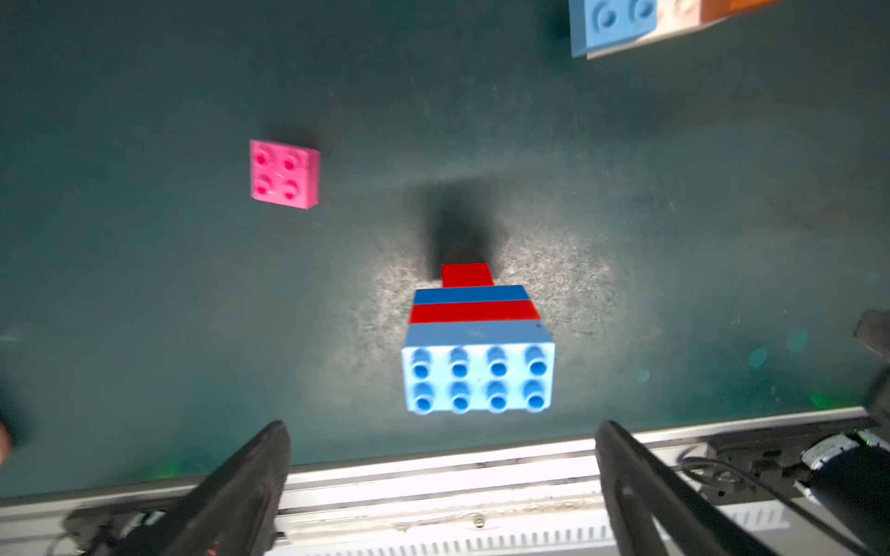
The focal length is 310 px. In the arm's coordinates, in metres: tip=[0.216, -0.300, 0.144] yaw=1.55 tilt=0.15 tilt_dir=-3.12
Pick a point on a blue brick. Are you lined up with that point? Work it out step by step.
Blue brick: pixel (471, 365)
Going straight down, the gripper lands at: (442, 369)
Gap right in the image ≈ 0.012 m
Gap up in the image ≈ 0.002 m
Image right, in the arm's axes = (cos(yaw), sin(yaw)) = (cos(1.55), sin(1.55)) = (0.021, 1.000)
Image up, in the arm's axes = (-sin(yaw), cos(yaw)) = (-1.000, 0.021)
Move = gap right * image right + gap up * image up = 0.012 * (0.021, 1.000) + 0.002 * (-1.000, 0.021) = (-0.002, 0.012) m
New position = tip + move = (0.216, -0.300) + (-0.002, 0.012) = (0.214, -0.288) m
Distance to move = sqrt((-0.002)^2 + 0.012^2) = 0.012 m
Lined up (within 0.02 m)? 0.012 < 0.02, so yes
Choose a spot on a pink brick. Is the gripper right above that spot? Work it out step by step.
Pink brick: pixel (282, 165)
Going straight down, the gripper lands at: (442, 369)
Gap right in the image ≈ -0.094 m
Gap up in the image ≈ 0.076 m
Image right, in the arm's axes = (cos(yaw), sin(yaw)) = (cos(1.55), sin(1.55)) = (0.021, 1.000)
Image up, in the arm's axes = (-sin(yaw), cos(yaw)) = (-1.000, 0.021)
Move = gap right * image right + gap up * image up = -0.094 * (0.021, 1.000) + 0.076 * (-1.000, 0.021) = (-0.078, -0.092) m
New position = tip + move = (0.216, -0.300) + (-0.078, -0.092) = (0.138, -0.392) m
Distance to move = sqrt((-0.078)^2 + (-0.092)^2) = 0.121 m
Lined up (within 0.02 m)? 0.121 >= 0.02, so no
